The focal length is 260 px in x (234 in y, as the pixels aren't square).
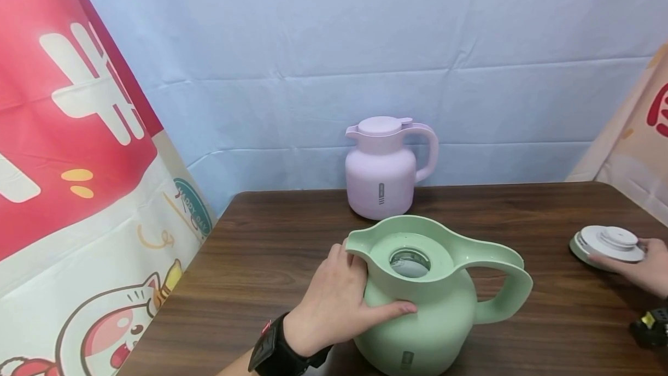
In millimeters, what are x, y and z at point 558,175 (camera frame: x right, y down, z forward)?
(552, -33, 669)

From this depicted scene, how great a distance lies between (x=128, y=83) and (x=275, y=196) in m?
0.446

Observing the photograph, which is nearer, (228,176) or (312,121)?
(312,121)

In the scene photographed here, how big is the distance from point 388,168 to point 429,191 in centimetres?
23.4

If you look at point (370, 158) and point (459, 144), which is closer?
point (370, 158)

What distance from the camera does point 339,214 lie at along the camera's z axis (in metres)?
0.693

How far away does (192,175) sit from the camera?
701 millimetres

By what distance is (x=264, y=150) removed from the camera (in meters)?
0.710

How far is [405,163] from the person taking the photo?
0.558 m

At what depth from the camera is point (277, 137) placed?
2.197 feet

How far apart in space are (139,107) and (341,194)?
52.4 cm

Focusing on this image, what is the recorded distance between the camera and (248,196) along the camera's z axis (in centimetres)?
79.4

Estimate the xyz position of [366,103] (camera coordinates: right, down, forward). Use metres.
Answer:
(0.073, -0.212, 0.586)

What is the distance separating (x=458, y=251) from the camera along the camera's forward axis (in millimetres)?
299

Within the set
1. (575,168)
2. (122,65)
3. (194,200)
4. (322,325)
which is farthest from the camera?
(194,200)

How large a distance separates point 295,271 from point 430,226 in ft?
1.156

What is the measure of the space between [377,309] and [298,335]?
89mm

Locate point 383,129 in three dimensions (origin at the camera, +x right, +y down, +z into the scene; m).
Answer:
(0.100, -0.134, 0.537)

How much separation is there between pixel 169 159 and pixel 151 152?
0.573 ft

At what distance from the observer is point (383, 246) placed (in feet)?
1.059

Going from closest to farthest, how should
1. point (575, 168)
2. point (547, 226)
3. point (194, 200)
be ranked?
point (547, 226) < point (575, 168) < point (194, 200)

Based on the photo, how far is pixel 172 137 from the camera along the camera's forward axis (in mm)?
625
